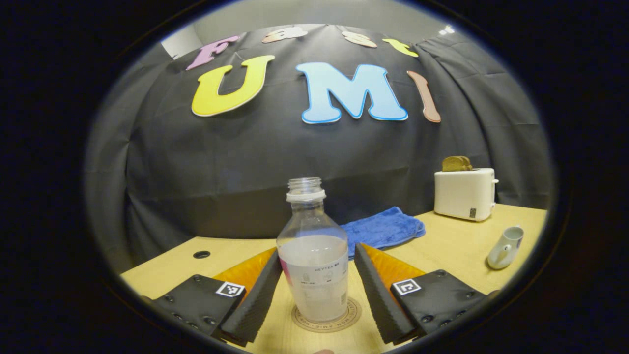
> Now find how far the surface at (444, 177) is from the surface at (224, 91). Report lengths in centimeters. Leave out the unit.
78.6
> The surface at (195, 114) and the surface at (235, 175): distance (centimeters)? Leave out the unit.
29.0
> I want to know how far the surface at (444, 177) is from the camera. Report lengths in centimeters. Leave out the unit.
38.6
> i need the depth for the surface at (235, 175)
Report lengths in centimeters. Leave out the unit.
39.1
